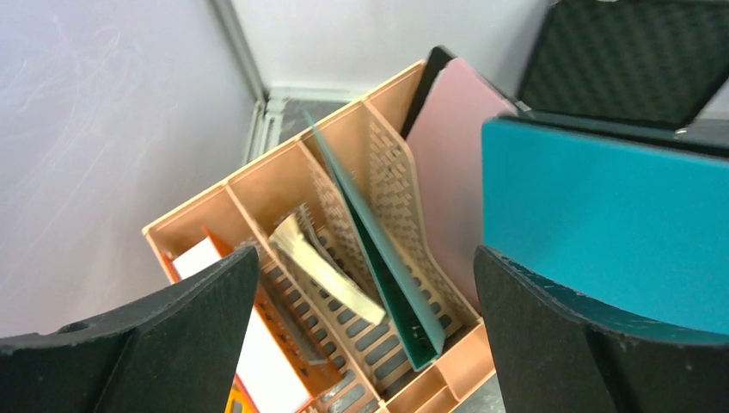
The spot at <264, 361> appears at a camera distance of 286 millimeters.
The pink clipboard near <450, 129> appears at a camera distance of 394 millimeters.
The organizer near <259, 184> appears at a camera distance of 380 millimeters.
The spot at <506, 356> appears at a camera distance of 114 millimeters.
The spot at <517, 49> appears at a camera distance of 617 millimeters.
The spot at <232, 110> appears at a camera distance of 650 millimeters.
